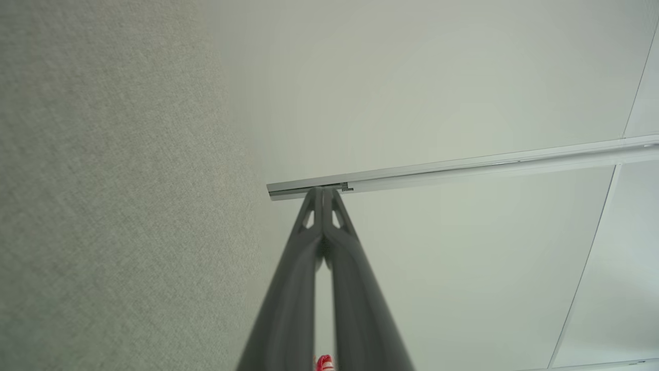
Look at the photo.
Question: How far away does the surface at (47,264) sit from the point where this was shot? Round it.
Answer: Around 0.12 m.

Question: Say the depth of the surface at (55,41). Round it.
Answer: Around 0.14 m.

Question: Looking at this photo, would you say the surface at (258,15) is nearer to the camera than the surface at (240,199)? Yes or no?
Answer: No.

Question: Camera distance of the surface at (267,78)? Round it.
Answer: Around 0.65 m.

